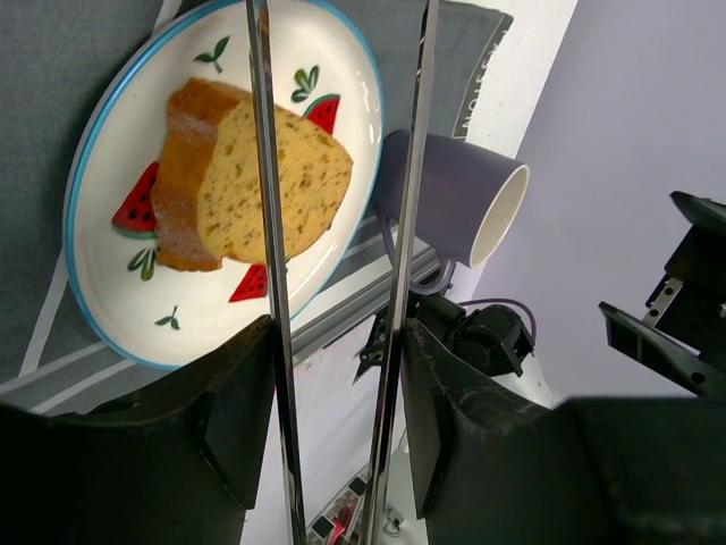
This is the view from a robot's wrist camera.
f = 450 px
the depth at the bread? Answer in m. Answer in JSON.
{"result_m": 0.201}

